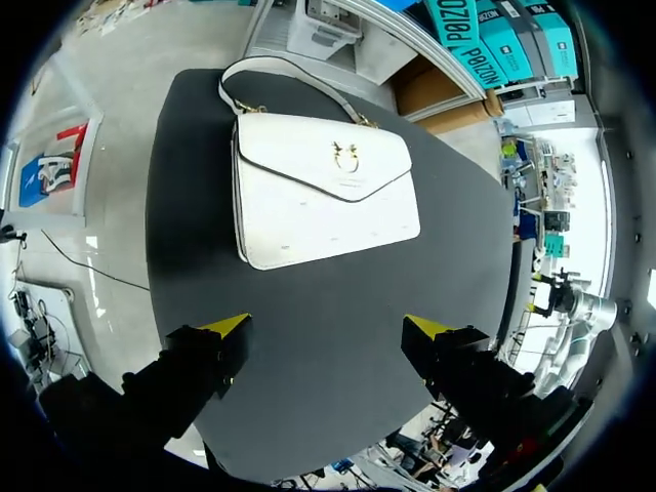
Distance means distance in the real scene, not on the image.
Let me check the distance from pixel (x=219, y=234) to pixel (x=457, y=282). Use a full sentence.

The direct distance between pixel (x=219, y=234) and pixel (x=457, y=282) works out to 47.1cm.

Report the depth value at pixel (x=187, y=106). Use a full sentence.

The estimated depth of pixel (x=187, y=106) from the camera is 15.5cm.

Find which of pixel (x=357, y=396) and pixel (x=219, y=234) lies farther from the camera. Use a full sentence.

Comparing pixel (x=219, y=234) and pixel (x=357, y=396), the more distant object is pixel (x=357, y=396).

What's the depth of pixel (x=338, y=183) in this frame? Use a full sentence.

The picture puts pixel (x=338, y=183) at a depth of 18.4cm.

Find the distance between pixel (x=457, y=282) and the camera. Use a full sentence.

The depth of pixel (x=457, y=282) is 42.3cm.

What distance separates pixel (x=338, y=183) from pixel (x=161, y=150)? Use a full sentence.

In the real scene, pixel (x=338, y=183) and pixel (x=161, y=150) are separated by 17.9cm, point to point.

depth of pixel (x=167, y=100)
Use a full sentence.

Looking through the camera, pixel (x=167, y=100) is about 14.3cm away.

